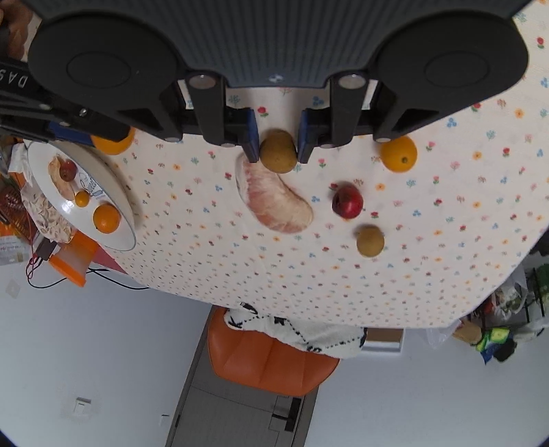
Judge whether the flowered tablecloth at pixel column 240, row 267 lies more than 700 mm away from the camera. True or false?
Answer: false
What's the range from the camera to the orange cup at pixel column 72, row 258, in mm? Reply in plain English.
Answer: Depth: 397 mm.
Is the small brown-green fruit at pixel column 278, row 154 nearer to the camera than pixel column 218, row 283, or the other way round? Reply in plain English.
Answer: That would be the small brown-green fruit at pixel column 278, row 154.
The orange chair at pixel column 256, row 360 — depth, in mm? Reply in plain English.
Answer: Around 818 mm.
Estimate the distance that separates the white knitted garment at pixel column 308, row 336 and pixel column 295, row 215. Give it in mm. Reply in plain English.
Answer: approx 651 mm
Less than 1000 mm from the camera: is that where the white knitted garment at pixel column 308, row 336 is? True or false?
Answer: true
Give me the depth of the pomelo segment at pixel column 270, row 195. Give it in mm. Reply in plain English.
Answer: That's 197 mm.
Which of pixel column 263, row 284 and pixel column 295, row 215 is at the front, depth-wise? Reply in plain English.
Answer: It's pixel column 295, row 215.
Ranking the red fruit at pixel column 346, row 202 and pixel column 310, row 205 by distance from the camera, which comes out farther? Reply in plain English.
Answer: My answer is pixel column 310, row 205.
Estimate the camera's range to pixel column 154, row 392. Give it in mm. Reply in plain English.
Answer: It's about 1126 mm away.
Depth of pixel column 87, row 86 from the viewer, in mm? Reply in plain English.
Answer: Depth: 50 mm.
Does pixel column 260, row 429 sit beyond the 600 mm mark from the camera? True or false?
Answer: true
